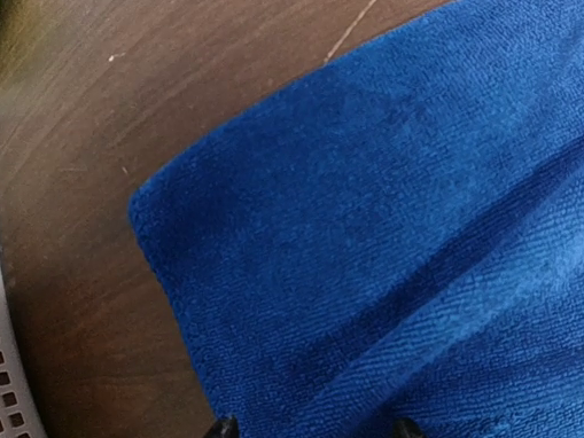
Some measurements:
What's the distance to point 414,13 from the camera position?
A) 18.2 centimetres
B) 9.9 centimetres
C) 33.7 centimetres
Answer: B
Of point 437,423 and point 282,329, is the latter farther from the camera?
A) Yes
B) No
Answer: A
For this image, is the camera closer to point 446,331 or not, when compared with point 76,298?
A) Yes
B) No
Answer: A
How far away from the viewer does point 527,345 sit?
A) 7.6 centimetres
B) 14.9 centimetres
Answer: A
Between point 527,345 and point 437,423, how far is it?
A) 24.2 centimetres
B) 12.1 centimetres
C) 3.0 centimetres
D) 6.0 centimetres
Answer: C
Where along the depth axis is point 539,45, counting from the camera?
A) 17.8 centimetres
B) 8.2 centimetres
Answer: B
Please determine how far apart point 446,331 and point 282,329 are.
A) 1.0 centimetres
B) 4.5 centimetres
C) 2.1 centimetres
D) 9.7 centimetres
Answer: B
